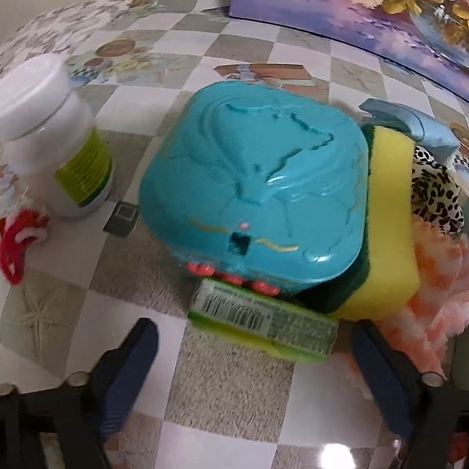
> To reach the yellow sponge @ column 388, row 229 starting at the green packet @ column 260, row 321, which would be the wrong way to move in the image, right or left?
left
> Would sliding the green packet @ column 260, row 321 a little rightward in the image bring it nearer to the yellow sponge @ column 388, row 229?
yes
